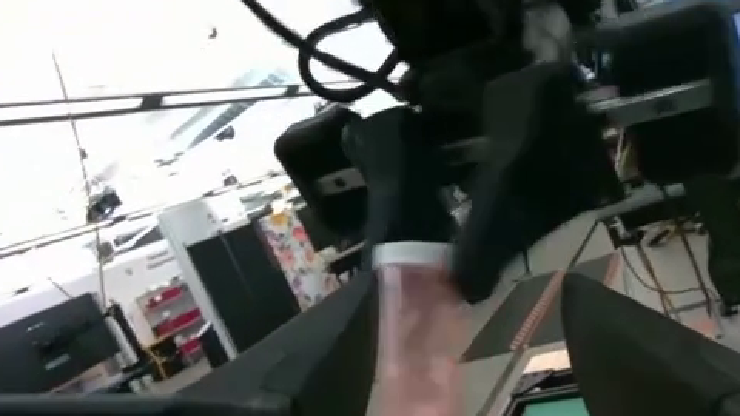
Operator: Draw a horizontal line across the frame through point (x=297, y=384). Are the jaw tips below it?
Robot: no
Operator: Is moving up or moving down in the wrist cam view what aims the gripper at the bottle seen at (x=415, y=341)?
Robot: down
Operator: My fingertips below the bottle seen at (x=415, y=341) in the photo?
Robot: no
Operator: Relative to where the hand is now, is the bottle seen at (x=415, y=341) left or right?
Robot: left
